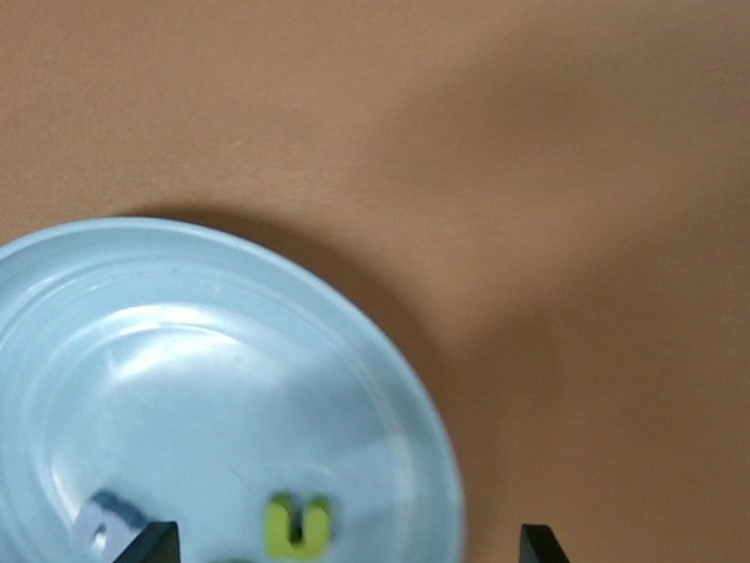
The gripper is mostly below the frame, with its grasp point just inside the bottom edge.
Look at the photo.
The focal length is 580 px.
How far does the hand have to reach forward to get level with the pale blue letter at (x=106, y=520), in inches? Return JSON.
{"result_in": 2.0}
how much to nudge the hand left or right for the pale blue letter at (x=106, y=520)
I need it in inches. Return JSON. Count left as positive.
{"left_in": 3.7}
